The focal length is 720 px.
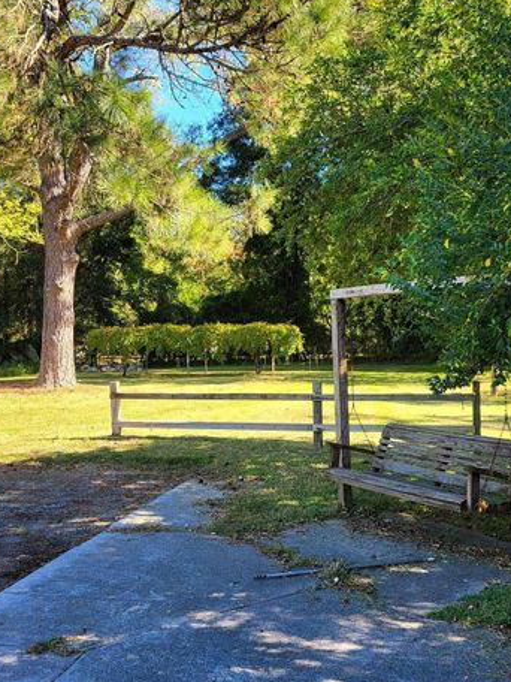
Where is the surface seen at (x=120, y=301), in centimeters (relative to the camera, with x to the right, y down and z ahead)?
(-684, -200, 3658)

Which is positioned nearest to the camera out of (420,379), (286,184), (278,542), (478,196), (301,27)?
(478,196)

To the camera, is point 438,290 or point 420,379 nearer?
point 438,290

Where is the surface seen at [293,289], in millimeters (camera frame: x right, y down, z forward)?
(2034, -2743, 38352)

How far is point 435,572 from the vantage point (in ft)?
16.0

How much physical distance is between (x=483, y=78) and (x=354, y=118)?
309 centimetres

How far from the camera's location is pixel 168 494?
24.9ft

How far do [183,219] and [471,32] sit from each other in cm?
1274

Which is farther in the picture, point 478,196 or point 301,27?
point 301,27

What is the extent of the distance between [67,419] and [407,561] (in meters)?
10.7

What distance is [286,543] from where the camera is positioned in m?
5.62

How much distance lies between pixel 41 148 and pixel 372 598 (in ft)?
48.4

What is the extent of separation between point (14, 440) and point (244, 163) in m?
25.7

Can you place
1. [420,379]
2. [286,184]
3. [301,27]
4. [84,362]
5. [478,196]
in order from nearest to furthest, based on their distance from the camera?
[478,196] < [286,184] < [301,27] < [420,379] < [84,362]

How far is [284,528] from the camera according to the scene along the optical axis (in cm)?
606

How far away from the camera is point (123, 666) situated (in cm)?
353

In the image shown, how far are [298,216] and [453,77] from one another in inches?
132

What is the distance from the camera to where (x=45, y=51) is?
16028 mm

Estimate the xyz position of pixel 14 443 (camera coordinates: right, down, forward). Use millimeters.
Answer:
(-3886, 1650, 11648)

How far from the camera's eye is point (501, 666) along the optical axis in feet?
11.4

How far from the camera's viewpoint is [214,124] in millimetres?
31498

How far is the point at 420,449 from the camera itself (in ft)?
21.9

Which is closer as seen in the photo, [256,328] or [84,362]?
[256,328]
